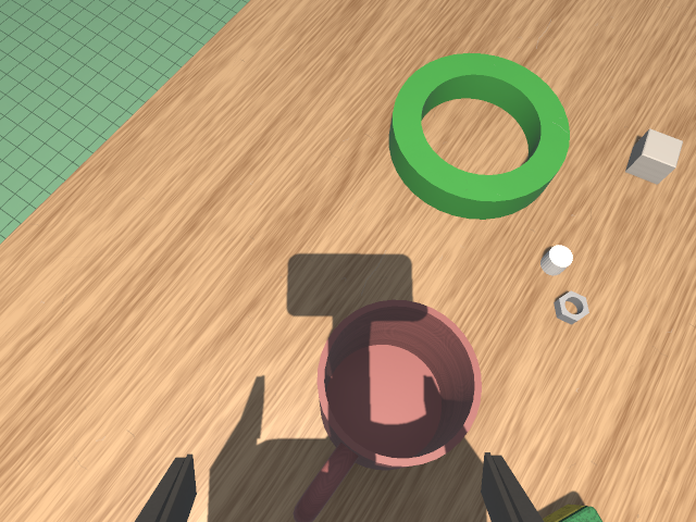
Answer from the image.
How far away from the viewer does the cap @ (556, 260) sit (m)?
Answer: 0.321
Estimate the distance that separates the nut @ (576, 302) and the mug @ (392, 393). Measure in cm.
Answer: 12.3
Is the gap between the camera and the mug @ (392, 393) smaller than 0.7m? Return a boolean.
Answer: true
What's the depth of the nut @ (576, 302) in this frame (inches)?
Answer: 12.7
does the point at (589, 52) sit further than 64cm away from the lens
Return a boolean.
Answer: false
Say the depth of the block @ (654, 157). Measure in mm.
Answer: 342
